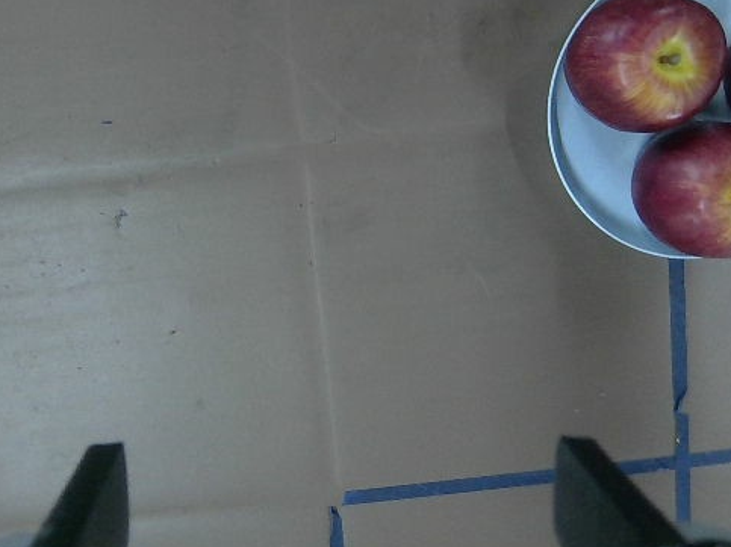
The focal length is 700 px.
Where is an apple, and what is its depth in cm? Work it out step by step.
Pixel: (647, 53)
Edge pixels: (579, 26), (713, 93)
Apparent size = √((713 - 579)² + (93 - 26)²) = 150 px
Actual size ≈ 7.8 cm
Depth = focal length · actual size / apparent size = 700 · 7.8 / 150 = 36.4 cm
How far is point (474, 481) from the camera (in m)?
0.471
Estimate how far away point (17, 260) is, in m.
0.450
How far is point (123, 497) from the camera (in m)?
0.144
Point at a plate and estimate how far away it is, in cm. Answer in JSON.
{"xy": [595, 157], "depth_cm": 43.7}
